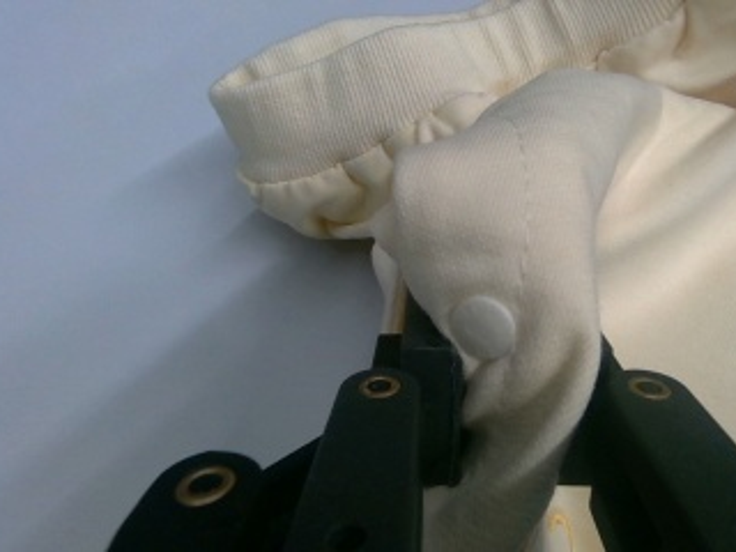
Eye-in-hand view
Hey, how wide's the white snap button at 484,325 (cm)? Answer: 1.0 cm.
At what distance from the camera does the garment at 688,231 appear (cm)? Answer: 12.8 cm.
Work out how far the white snap button at 484,325 is from the camera's viewpoint. Report lengths in cm. Answer: 7.8 cm.
